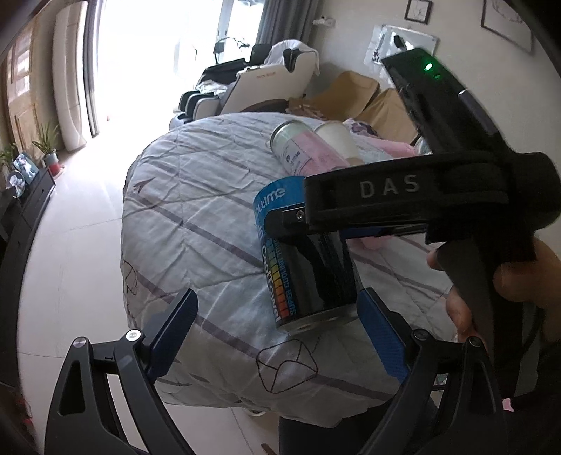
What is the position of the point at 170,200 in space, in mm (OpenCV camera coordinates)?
(-114, -32, 212)

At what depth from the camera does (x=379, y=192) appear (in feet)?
0.209

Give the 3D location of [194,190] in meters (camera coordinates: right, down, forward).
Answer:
(-0.092, -0.045, 0.229)

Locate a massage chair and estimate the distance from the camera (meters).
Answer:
[245, 84], 1.322 meters

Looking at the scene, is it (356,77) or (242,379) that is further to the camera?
(356,77)

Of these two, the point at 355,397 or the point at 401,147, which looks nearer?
the point at 355,397

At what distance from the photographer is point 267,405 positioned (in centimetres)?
12.3

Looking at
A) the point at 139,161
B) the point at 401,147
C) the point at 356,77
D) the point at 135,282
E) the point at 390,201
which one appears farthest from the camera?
the point at 356,77

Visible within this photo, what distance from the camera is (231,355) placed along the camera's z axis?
12.8 cm

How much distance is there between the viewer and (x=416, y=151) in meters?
1.037

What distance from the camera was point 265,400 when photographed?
12.2 centimetres

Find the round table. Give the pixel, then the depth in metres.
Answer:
(196, 217), 0.202 metres

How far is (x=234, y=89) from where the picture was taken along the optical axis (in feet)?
4.286

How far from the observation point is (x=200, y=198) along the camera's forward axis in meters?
0.222

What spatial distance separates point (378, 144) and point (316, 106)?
47.48 inches

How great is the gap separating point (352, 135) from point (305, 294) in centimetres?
48.0

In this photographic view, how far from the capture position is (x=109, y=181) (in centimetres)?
120.2

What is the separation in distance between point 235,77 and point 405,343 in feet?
7.130

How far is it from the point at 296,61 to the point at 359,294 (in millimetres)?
1992

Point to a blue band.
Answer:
[273,196]
